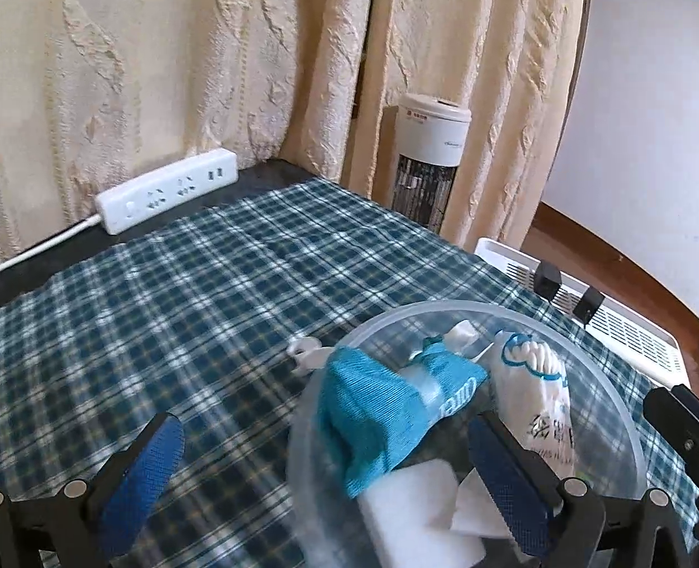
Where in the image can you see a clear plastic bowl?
[465, 307]

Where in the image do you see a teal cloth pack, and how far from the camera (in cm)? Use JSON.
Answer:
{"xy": [370, 419], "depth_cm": 13.6}

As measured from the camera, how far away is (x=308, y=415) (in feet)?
0.50

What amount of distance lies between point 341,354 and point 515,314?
15.1cm

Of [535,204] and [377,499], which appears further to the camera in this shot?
[535,204]

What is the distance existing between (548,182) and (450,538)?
2550 millimetres

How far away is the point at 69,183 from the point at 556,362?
0.47 metres

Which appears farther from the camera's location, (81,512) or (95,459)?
(95,459)

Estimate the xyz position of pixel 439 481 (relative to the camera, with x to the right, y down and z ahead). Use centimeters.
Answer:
(4.4, 9.1, 14.0)

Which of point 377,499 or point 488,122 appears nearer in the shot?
point 377,499

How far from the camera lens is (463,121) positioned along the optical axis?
0.48 metres

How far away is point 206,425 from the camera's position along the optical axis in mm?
175

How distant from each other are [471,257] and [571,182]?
227.7cm

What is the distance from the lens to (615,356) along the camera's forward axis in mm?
253

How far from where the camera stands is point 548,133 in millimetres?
971

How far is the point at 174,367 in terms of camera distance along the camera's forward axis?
0.20 meters

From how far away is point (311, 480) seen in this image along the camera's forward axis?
131mm

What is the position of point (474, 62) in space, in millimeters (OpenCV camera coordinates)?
(227, -397, 495)

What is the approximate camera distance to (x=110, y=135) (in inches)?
11.31

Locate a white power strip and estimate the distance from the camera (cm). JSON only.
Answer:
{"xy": [169, 195], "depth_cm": 35.6}
